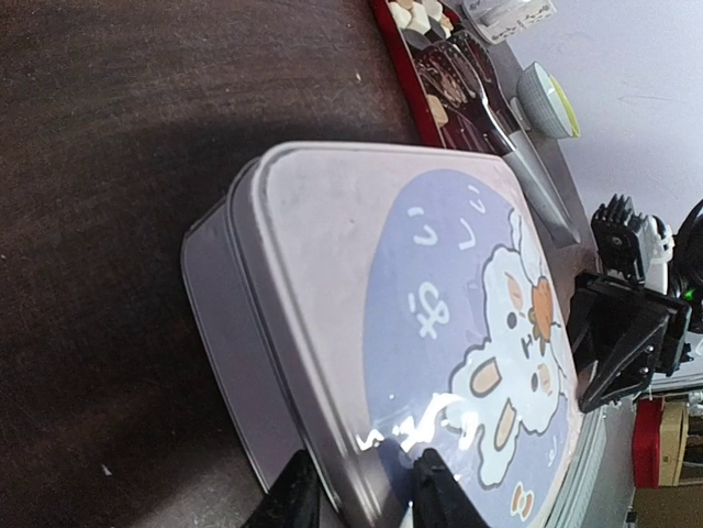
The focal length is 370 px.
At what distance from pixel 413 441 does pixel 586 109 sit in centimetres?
73.2

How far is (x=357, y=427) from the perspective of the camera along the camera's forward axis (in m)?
0.082

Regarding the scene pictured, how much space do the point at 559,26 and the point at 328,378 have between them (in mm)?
776

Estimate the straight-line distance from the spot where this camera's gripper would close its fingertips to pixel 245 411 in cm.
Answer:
4.0

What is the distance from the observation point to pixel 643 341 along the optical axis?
19.0 cm

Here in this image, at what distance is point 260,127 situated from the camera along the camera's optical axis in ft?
0.537

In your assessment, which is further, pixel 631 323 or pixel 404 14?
pixel 404 14

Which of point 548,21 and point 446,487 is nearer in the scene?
point 446,487

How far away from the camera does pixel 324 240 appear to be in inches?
3.48

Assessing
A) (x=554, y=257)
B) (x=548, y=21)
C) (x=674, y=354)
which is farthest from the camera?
(x=548, y=21)

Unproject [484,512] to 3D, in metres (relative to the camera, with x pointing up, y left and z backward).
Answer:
(-0.083, -0.044, -0.107)

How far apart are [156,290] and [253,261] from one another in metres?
0.063

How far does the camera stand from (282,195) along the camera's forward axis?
83 millimetres

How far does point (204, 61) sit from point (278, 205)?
12.4 cm

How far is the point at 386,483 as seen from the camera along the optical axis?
0.269 feet

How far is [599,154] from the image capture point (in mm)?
589

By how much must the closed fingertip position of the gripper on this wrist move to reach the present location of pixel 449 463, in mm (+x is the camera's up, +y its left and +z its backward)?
(-4, -26, -7)

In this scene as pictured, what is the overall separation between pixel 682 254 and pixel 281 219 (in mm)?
317

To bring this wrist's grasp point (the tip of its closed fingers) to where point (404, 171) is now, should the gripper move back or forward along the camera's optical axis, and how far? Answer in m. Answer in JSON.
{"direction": "forward", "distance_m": 0.024}

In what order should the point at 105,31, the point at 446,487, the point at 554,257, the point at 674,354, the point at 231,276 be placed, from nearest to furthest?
the point at 446,487 < the point at 231,276 < the point at 105,31 < the point at 674,354 < the point at 554,257

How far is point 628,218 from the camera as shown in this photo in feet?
0.587

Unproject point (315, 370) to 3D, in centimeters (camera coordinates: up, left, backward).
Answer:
(-2.1, 1.0, -7.9)

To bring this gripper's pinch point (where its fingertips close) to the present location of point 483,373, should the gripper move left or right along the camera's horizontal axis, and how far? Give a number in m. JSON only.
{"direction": "right", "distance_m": 0.041}

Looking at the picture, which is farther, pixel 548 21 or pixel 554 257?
pixel 548 21

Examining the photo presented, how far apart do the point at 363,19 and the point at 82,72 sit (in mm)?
218

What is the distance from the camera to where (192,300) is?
11.6cm

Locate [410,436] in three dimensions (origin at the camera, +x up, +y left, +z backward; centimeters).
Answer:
(-4.3, -1.3, -9.1)
